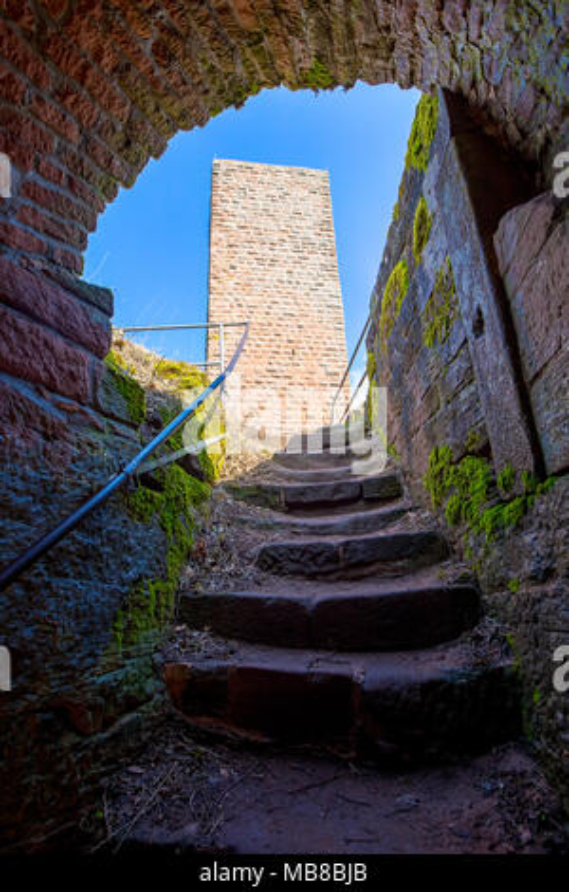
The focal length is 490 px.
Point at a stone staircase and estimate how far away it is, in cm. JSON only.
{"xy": [344, 629], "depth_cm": 235.3}
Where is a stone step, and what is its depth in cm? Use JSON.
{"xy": [351, 699], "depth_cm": 200.0}
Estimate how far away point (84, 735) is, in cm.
181.1
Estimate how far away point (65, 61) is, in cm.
196.3
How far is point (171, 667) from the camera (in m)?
2.205
